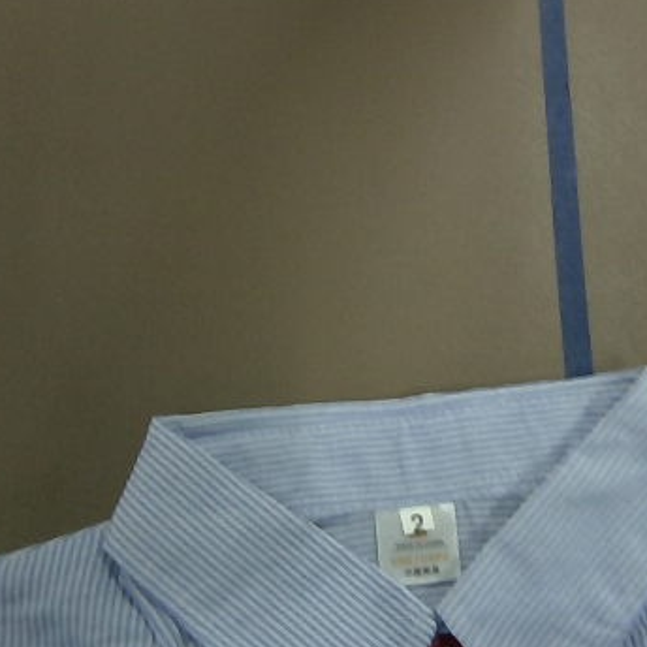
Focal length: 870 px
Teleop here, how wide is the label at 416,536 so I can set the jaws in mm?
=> about 26 millimetres
